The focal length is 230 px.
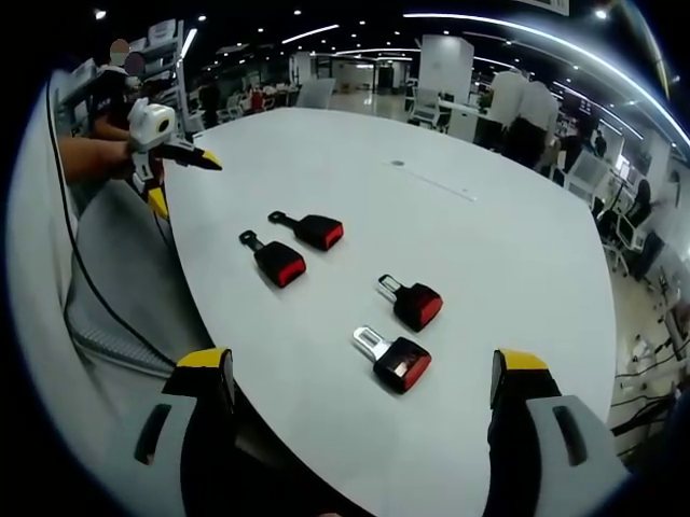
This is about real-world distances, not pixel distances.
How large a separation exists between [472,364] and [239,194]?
60.7cm

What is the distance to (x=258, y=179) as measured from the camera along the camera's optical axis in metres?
0.595

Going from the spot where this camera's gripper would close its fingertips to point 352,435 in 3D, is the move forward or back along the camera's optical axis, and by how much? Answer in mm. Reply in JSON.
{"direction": "forward", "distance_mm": 54}

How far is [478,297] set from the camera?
31.1 cm

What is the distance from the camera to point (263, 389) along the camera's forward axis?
210 millimetres

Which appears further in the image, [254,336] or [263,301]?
[263,301]

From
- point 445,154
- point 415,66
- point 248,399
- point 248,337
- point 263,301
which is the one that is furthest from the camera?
point 415,66

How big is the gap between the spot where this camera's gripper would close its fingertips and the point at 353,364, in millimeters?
129

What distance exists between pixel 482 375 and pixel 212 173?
889 mm

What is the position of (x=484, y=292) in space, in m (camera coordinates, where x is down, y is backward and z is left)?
(0.054, -0.317, -0.212)

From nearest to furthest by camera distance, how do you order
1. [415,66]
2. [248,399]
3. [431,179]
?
[248,399]
[431,179]
[415,66]

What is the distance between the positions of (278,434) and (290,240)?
307 mm

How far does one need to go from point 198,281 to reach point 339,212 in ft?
0.986

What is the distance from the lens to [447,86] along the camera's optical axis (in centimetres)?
369.1

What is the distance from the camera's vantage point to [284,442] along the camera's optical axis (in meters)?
0.169

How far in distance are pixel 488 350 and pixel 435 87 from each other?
5.818m

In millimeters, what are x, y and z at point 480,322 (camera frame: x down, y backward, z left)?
(91, -278, -182)

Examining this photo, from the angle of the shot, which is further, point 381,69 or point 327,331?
point 381,69

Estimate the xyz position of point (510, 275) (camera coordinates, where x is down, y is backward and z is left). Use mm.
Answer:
(31, -347, -292)

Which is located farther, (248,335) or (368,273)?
(368,273)

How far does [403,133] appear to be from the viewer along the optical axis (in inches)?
41.20

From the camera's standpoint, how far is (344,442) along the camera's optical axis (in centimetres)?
17.4

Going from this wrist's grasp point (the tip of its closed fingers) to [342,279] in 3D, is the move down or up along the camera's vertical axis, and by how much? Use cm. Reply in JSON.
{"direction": "up", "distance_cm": 3.1}

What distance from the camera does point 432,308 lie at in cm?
27.3

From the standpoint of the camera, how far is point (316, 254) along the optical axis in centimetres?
37.0

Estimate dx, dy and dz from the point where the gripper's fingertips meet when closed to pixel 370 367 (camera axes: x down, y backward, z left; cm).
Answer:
(6.2, -11.2, -1.8)

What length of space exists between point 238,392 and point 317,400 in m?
0.093
